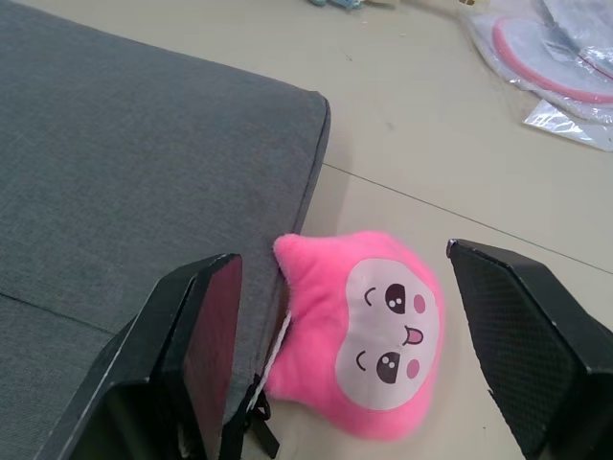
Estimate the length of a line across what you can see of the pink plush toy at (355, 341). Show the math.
True span ≈ 9.2 cm
Edge pixels: (350, 431), (362, 233)
Span in pixels = √((362 - 350)² + (431 - 233)²) = 198 px
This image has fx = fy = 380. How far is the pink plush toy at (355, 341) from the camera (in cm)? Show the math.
Depth = focal length · true span / span in pixels = 380 · 9.2 / 198 = 17.7 cm
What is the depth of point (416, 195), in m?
0.312
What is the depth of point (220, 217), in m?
0.206
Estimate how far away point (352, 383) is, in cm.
16.5
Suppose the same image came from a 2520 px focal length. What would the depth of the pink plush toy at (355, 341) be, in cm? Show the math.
Depth = focal length · true span / span in pixels = 2520 · 9.2 / 198 = 117.1 cm
